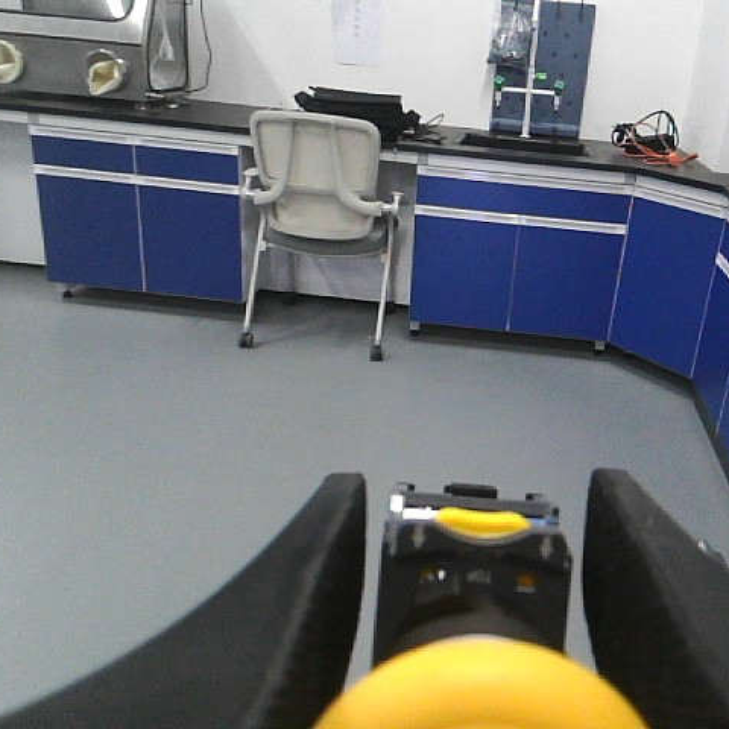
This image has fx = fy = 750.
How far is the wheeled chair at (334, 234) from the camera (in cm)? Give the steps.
Real size ≈ 49.8 cm
Opposite edges: (258, 226), (394, 241)
Size in pixels = sqrt((394 - 258)^2 + (241 - 226)^2) = 137 px
Distance = focal length * real size / size in pixels = 750 * 49.8 / 137 = 272.6 cm
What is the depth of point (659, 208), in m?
2.665
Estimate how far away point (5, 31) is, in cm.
286.3
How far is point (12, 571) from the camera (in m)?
1.584
